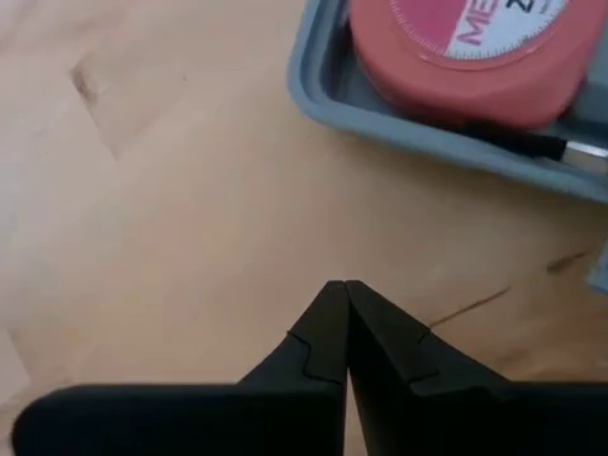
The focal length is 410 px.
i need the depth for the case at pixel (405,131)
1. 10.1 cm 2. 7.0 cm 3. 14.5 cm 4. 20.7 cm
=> 1. 10.1 cm
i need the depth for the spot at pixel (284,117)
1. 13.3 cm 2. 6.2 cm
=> 1. 13.3 cm
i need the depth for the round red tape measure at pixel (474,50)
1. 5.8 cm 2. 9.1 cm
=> 2. 9.1 cm
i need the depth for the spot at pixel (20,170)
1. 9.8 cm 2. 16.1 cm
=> 2. 16.1 cm
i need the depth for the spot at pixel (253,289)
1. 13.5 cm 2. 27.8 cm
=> 1. 13.5 cm
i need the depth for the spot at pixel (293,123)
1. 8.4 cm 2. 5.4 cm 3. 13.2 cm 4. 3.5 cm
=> 3. 13.2 cm
